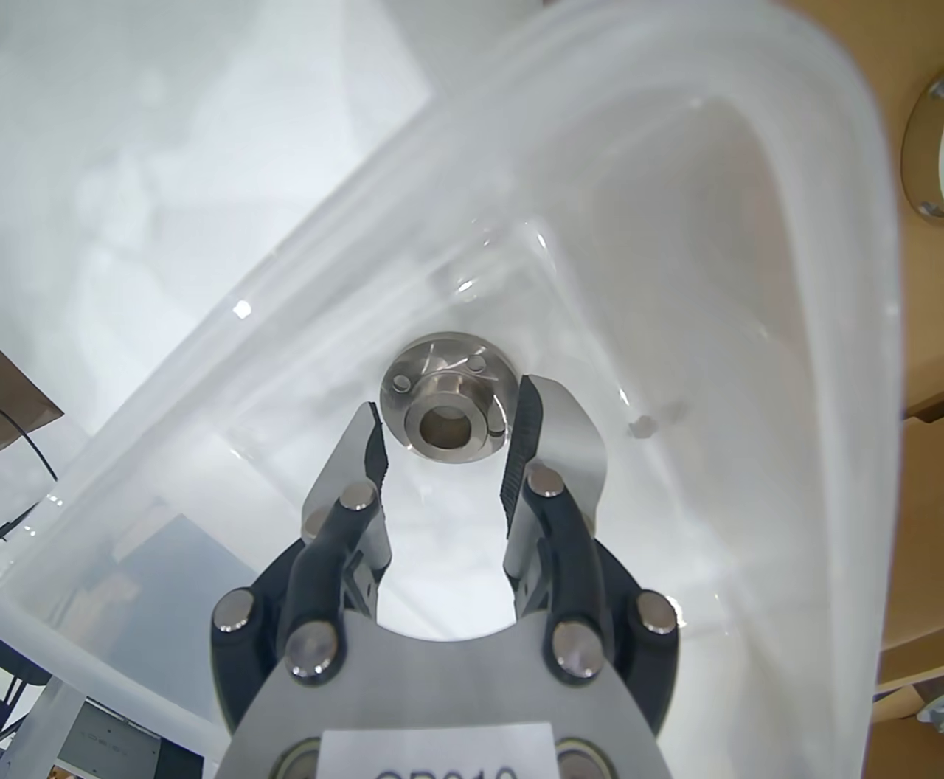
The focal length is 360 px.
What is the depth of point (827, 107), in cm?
9.6
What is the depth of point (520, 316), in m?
0.142
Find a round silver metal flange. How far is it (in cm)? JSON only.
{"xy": [450, 388], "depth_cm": 12.6}
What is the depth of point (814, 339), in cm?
13.1
